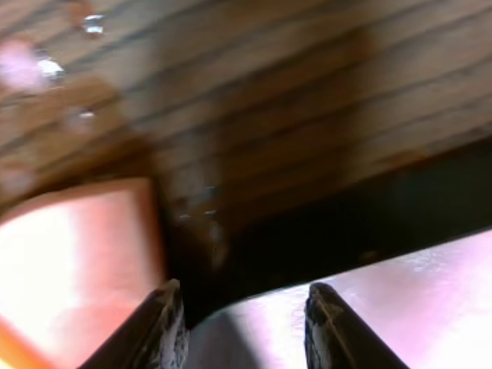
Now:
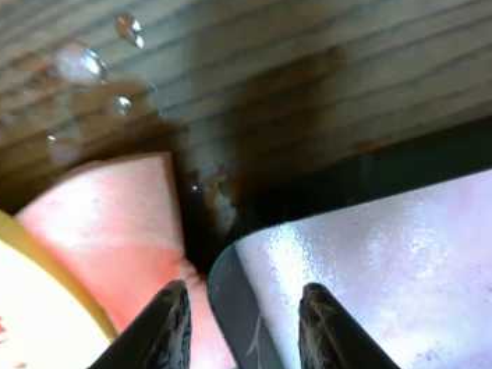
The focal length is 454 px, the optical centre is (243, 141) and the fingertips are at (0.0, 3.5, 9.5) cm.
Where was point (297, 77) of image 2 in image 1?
[309, 71]
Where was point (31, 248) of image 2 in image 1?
out of view
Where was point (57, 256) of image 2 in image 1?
out of view
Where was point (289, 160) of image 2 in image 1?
[303, 180]
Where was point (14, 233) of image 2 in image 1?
out of view
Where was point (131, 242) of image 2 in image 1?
[92, 304]
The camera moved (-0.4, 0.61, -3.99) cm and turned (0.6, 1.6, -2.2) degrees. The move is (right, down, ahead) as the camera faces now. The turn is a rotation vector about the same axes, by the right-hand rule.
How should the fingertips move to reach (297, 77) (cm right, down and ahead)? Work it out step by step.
Match in image 1: (309, 71)
Lens distortion: small
Corrected for the turn = (309, 71) rotated by (-0.6, -1.6, 2.2) degrees = (299, 78)
Disparity in x = 299 - 297 = 2 px, too small to triangulate
Estimated depth ≈ 16.0 cm
Right of the camera = (x - centre x) * depth / focal length = (297 - 243) * 16.0 / 454 = 1.9 cm
Down from the camera = (y - centre y) * depth / focal length = (77 - 141) * 16.0 / 454 = -2.3 cm
From the fingertips = (right, down, depth) - fingertips = (1.9, -2.3, 16.0) - (0.0, 3.5, 9.5) = (1.9, -5.8, 6.5) cm
Would closing now pinch that exact spot? no
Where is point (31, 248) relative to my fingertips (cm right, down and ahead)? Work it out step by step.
Match in image 1: out of view, so can't triangulate
Estimated depth ≈ 14.8 cm
Right of the camera = (x - centre x) * depth / focal length = (31 - 243) * 14.8 / 454 = -6.9 cm
Down from the camera = (y - centre y) * depth / focal length = (248 - 141) * 14.8 / 454 = 3.5 cm
From the fingertips = (right, down, depth) - fingertips = (-6.9, 3.5, 14.8) - (0.0, 3.5, 9.5) = (-6.9, 0.0, 5.3) cm
Would closing now pinch that exact spot? no
